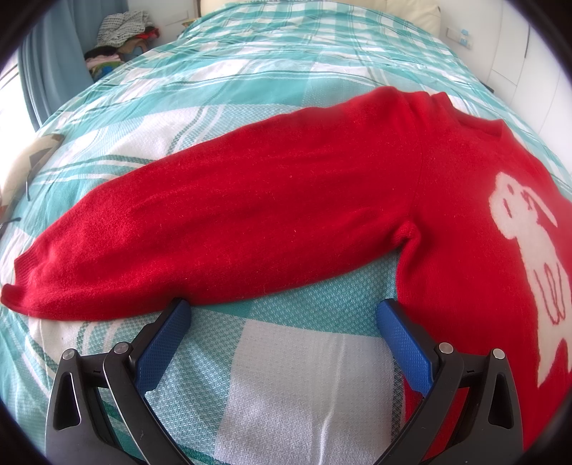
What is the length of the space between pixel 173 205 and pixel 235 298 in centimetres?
6.5

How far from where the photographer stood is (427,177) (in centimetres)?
12.5

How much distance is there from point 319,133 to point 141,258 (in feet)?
0.460

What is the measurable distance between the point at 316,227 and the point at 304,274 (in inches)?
0.95

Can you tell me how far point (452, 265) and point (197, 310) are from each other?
0.135m

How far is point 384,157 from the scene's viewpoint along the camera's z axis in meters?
0.133

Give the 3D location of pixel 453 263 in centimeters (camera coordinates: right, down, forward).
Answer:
(9.4, 1.4, 9.5)

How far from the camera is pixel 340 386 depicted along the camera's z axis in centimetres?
7.5

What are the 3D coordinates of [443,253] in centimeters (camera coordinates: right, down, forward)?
(9.0, 0.9, 9.9)

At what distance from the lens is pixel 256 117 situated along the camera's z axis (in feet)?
0.526

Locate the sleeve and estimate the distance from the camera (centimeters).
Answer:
(178,233), 10.7 centimeters

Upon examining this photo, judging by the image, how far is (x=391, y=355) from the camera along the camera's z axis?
0.080 meters

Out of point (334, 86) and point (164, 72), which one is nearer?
point (334, 86)

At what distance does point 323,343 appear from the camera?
8.5 centimetres

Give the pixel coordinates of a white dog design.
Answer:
(526, 250)

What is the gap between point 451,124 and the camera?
6.16 inches

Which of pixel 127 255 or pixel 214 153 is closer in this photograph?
pixel 127 255

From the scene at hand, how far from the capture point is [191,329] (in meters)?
0.090

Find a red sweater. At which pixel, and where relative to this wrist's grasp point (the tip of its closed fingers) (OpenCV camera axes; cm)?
[322,200], offset (2.1, -5.4, -1.5)
